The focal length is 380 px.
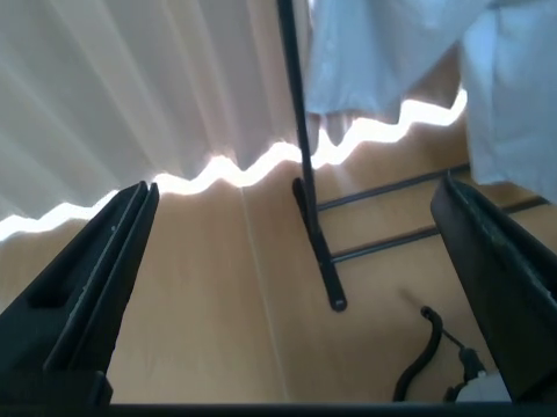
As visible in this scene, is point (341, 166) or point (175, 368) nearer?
point (175, 368)

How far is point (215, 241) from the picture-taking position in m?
1.04

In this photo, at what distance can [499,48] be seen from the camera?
57.6 cm

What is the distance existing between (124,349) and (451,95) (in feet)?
3.60

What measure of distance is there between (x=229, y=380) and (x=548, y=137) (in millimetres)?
775

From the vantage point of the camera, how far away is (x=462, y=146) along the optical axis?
1.08 metres

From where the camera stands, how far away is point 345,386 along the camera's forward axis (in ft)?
2.58

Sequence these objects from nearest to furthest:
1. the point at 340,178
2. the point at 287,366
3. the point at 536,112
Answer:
the point at 536,112
the point at 287,366
the point at 340,178

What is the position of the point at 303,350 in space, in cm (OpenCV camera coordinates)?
(5.5, 31.6, 83.6)

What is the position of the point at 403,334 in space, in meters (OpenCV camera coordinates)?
(0.271, 0.274, 0.824)

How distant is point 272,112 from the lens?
3.199ft

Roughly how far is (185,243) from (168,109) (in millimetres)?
374

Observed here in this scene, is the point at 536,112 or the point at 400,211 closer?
the point at 536,112

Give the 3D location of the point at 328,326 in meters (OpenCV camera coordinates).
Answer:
(0.114, 0.267, 0.857)

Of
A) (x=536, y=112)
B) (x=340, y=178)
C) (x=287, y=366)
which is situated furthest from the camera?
(x=340, y=178)

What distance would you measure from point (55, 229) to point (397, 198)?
3.305ft

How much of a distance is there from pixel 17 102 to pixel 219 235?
56.6cm

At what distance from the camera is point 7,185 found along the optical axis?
987mm

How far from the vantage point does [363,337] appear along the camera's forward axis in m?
0.83

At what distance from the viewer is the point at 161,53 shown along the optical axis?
77.1 cm

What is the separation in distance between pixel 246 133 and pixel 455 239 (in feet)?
2.85

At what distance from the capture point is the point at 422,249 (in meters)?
0.92
